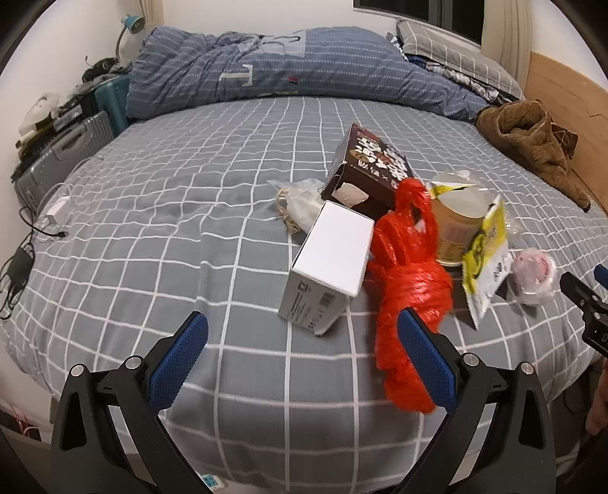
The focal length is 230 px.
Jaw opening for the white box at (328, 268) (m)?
0.040 m.
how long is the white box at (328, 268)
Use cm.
9.3 cm.
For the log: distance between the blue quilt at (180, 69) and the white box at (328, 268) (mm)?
934 mm.
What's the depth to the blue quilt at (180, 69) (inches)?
22.8 in.
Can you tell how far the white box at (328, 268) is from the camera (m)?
0.132 m.
